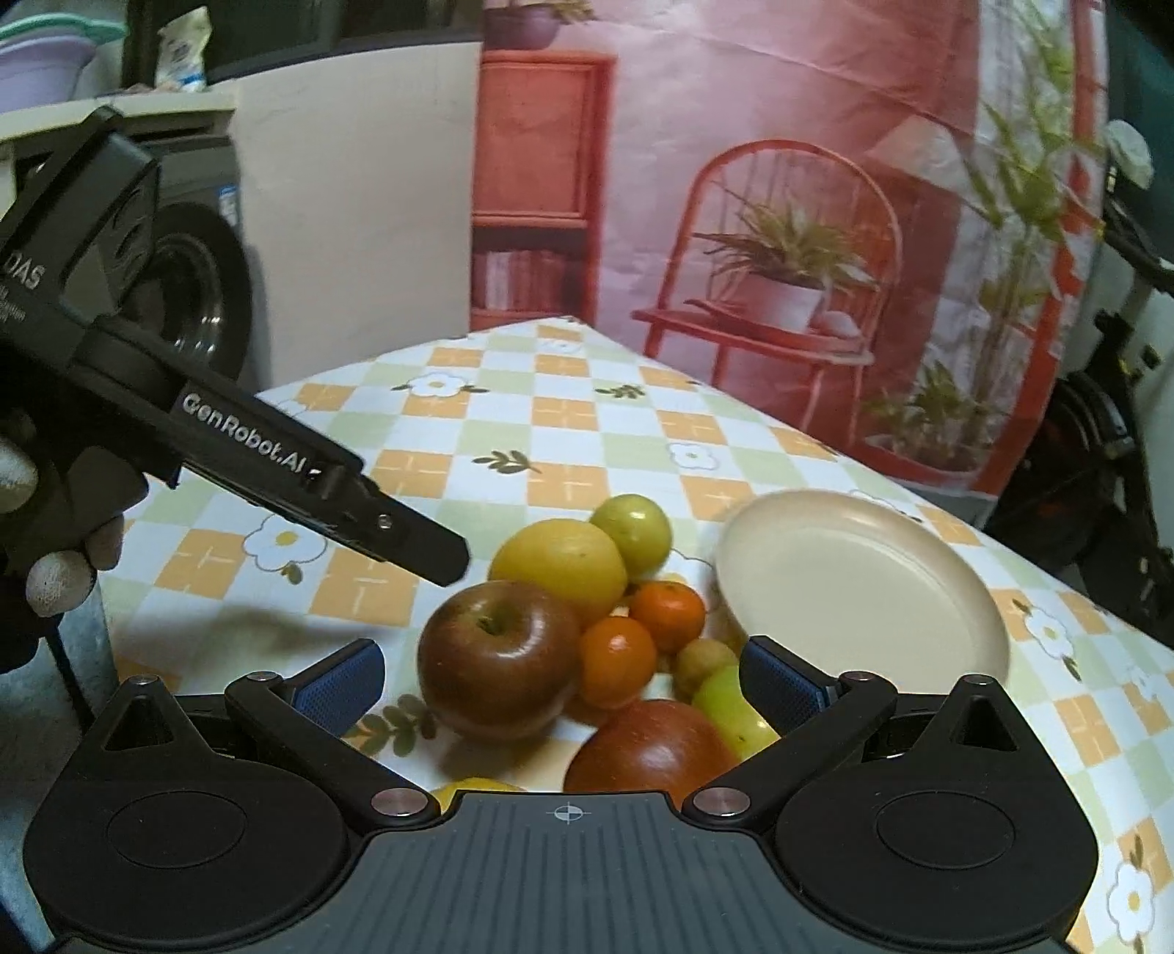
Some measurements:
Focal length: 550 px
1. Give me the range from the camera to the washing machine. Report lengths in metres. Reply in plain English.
0.951 m, roughly.
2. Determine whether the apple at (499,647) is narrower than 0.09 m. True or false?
true
